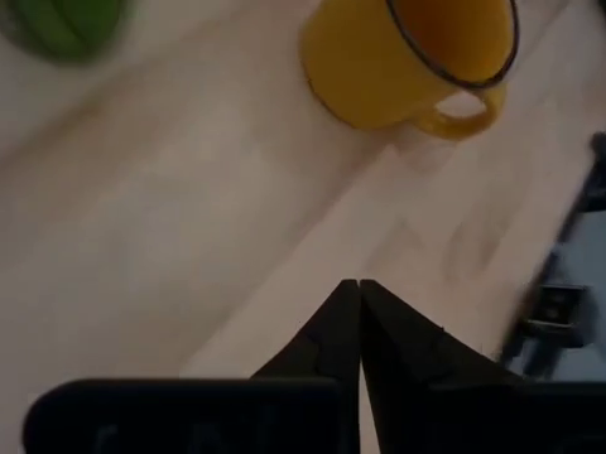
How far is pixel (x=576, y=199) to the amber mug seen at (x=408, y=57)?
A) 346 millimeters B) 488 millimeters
A
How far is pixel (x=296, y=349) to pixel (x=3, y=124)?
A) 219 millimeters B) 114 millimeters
A
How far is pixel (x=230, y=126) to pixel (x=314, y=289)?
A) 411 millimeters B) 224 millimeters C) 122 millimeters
C
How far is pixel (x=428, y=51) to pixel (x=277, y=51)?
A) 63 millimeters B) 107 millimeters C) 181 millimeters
B
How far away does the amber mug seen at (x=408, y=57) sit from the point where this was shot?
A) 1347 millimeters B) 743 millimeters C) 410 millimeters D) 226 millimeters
D
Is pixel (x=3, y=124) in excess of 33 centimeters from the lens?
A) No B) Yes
A
